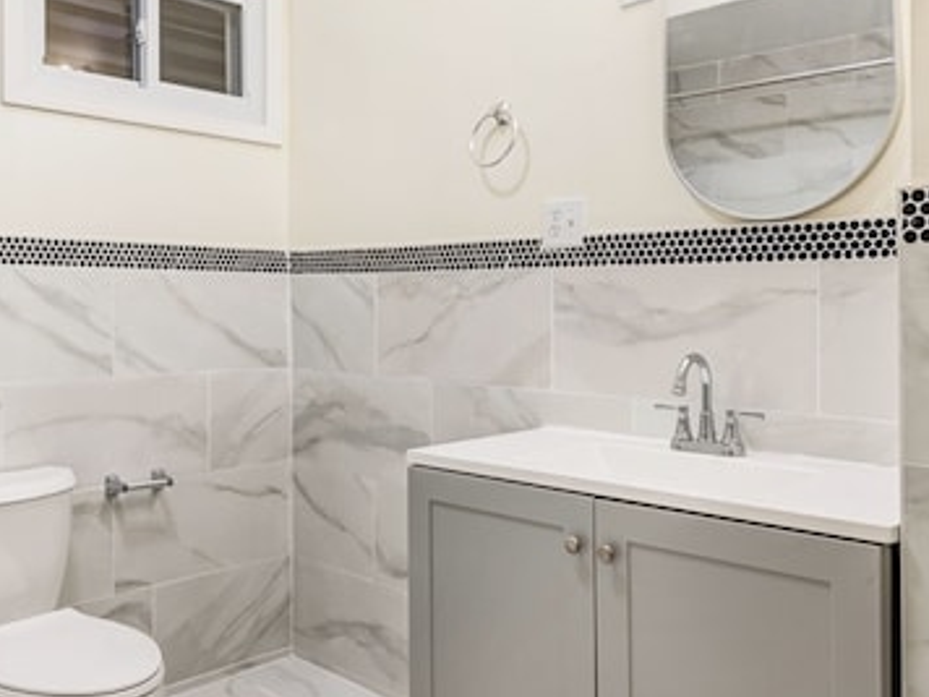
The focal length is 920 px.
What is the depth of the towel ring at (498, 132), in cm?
239.5
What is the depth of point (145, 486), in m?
2.56
